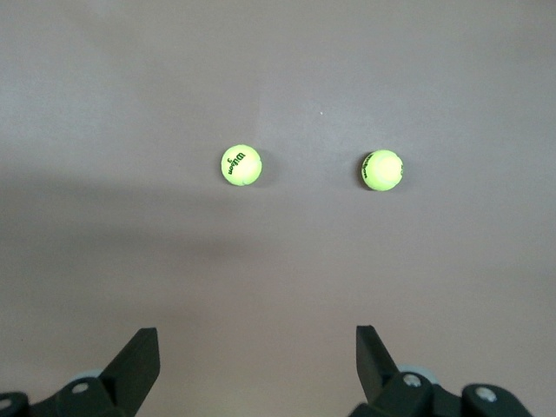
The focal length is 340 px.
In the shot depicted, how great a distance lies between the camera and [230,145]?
59.9 cm

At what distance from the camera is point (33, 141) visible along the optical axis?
1.952 feet

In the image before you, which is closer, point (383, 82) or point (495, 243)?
point (383, 82)

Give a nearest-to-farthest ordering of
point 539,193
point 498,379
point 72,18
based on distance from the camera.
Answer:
point 72,18 < point 539,193 < point 498,379

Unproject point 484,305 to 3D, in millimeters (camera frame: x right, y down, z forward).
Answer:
(393, 184, 641)

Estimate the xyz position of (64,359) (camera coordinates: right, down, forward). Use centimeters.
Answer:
(-42.3, 29.4, 65.4)

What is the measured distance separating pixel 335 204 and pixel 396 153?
14.2 cm

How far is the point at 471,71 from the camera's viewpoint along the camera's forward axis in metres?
0.581

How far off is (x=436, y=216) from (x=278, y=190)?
0.295m

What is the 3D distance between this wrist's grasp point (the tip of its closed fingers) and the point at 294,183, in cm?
45.9

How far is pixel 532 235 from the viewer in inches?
24.47

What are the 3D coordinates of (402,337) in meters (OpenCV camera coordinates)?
(0.238, 0.248, 0.650)

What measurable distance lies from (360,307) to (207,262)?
30.3 centimetres

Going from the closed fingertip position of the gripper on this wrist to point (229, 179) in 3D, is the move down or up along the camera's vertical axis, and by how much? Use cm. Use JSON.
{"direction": "up", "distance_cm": 11.0}

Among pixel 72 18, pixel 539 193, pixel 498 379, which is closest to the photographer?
pixel 72 18

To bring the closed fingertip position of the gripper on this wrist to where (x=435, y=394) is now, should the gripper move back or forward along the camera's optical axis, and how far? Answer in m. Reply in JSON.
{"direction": "back", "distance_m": 0.064}

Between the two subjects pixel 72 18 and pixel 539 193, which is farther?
pixel 539 193

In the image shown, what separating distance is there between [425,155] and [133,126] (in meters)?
0.523

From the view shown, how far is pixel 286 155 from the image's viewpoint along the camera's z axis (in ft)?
1.974

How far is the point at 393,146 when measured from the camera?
0.600 metres

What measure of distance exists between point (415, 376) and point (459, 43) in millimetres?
638

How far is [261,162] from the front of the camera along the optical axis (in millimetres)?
603

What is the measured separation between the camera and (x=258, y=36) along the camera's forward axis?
0.573m

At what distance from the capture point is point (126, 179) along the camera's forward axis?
1.987 feet

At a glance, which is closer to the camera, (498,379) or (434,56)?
(434,56)

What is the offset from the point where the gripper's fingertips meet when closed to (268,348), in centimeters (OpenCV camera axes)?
(-1.1, 21.1, 48.9)

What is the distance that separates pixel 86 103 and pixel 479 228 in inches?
29.40
